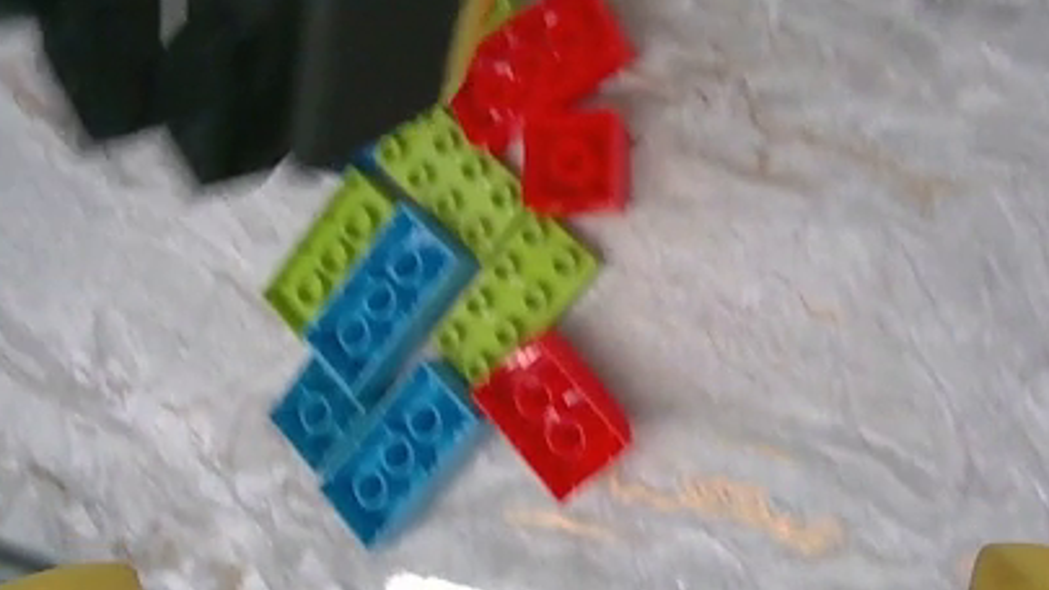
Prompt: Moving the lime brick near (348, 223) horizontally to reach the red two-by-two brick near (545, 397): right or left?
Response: Right

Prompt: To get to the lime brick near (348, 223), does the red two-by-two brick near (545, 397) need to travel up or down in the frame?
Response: Up

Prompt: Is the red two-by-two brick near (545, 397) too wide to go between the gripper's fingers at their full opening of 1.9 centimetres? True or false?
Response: True

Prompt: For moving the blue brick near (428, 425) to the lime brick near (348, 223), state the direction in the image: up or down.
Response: Up

